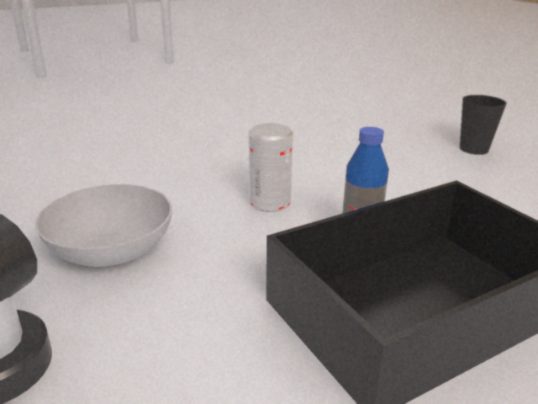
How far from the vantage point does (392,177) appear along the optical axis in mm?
901

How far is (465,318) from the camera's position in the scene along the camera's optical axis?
0.461m

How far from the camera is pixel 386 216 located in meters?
0.637

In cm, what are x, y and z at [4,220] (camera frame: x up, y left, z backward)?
(-1.7, 23.5, -45.8)

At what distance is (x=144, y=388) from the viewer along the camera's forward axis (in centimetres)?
48.4

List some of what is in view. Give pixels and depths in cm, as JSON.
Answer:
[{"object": "can", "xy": [270, 167], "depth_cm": 74.6}]

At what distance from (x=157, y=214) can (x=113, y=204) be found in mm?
74

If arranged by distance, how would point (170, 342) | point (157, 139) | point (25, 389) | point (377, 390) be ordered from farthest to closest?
point (157, 139)
point (170, 342)
point (25, 389)
point (377, 390)

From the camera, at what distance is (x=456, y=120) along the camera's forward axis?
1170 mm

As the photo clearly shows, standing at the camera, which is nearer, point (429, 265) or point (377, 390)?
point (377, 390)

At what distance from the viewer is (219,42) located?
192.2cm

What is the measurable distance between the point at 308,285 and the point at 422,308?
165mm

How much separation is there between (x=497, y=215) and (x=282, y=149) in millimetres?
296

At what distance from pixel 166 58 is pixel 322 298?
4.282 ft

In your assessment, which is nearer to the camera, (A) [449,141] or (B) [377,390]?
(B) [377,390]

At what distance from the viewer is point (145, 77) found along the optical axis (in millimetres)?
1474

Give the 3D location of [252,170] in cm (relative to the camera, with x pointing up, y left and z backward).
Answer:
(4.7, 2.4, -76.3)

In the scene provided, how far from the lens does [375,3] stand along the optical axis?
116.38 inches
